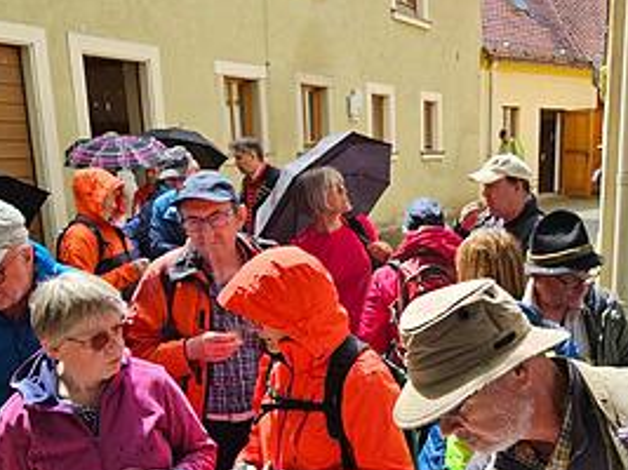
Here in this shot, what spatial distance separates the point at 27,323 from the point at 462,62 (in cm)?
1773

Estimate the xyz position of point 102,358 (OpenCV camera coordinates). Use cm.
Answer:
(-57, 35, 230)

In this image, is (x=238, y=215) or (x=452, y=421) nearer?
(x=452, y=421)

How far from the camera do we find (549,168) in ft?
82.0

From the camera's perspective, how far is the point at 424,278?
3.80 meters

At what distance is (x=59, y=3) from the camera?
986 centimetres

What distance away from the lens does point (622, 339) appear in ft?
9.49

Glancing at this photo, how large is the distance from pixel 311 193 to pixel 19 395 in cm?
242

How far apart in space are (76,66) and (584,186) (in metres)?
19.4

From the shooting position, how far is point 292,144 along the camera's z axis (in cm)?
1401

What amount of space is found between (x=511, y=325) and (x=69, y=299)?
4.28ft

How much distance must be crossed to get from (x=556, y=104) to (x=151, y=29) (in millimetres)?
15644

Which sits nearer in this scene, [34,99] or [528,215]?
[528,215]

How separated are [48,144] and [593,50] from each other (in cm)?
2009

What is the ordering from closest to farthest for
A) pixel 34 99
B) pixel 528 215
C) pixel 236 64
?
pixel 528 215 → pixel 34 99 → pixel 236 64

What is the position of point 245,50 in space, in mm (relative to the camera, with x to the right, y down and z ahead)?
(-915, -2710, 12783)

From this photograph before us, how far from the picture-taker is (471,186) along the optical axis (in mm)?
20544

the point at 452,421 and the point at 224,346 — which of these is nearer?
the point at 452,421

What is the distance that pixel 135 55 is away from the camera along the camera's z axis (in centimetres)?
1087

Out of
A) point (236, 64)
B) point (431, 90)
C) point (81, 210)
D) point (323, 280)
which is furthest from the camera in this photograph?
point (431, 90)

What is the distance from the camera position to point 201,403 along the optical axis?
333 centimetres

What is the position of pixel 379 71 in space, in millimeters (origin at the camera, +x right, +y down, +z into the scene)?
(1430, -3191, 16407)

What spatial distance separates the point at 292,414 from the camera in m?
2.47
